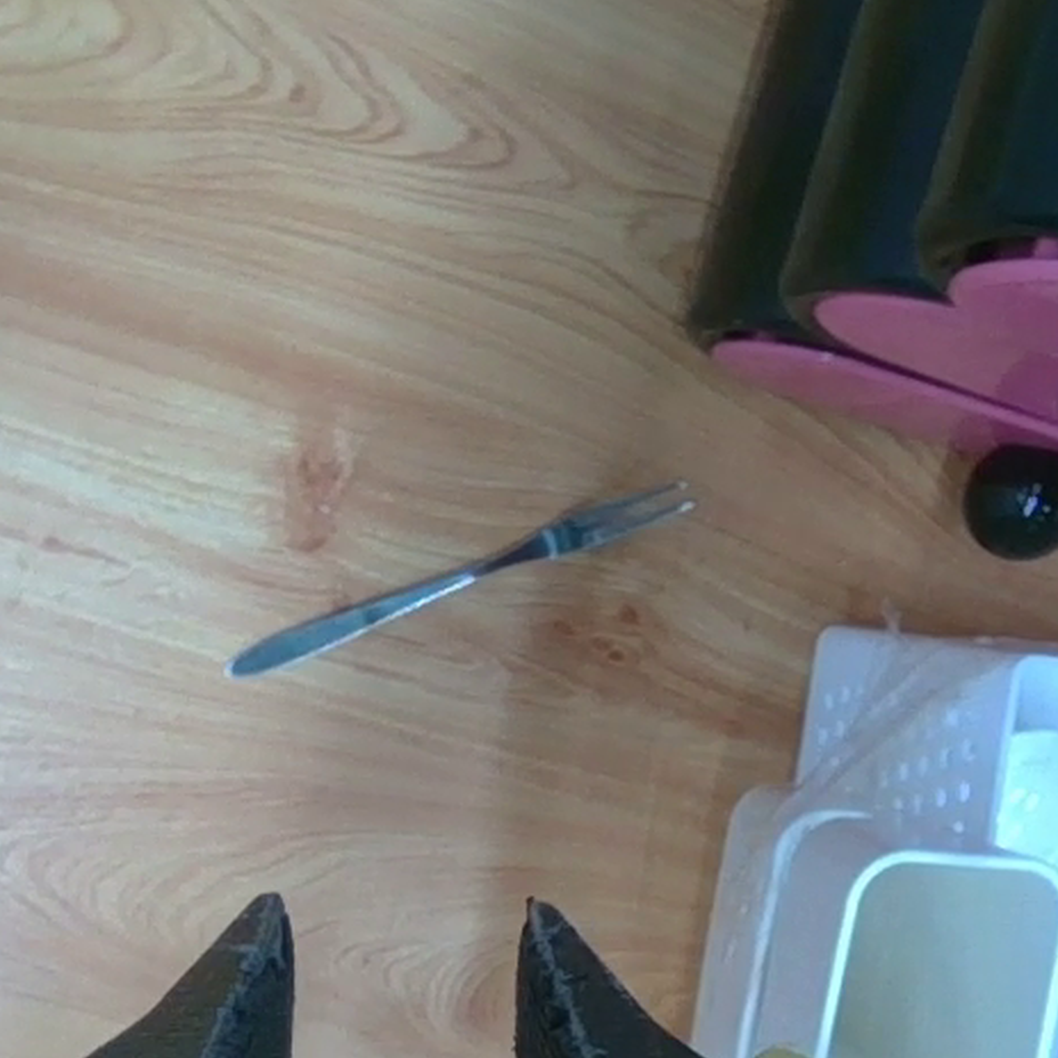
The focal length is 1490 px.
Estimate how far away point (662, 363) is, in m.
0.399
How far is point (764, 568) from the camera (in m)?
0.412
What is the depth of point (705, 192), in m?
0.394
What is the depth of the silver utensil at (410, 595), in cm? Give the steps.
Real span ~ 13.3 cm
Edges: (227, 665), (687, 491)
Span in the image = sqrt((687 - 227)**2 + (665 - 491)**2) = 492 px
Distance = focal length * real span / span in the image = 1490 * 13.3 / 492 = 40.3 cm
